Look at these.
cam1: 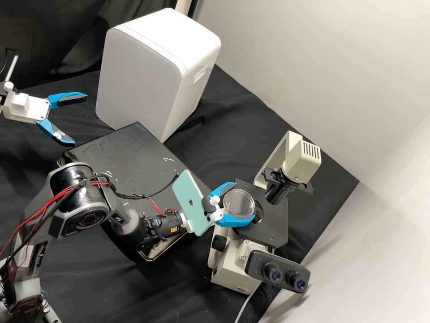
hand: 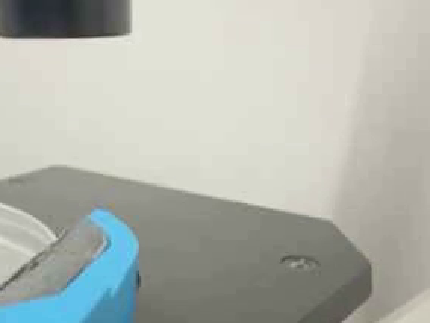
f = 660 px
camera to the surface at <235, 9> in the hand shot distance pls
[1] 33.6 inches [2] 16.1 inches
2
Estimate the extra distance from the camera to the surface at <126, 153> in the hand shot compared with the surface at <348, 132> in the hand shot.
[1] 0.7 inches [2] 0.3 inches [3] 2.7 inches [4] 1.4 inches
3
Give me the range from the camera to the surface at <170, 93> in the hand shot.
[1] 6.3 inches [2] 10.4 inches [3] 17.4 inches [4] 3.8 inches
3
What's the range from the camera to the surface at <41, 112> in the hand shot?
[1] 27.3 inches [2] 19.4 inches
2
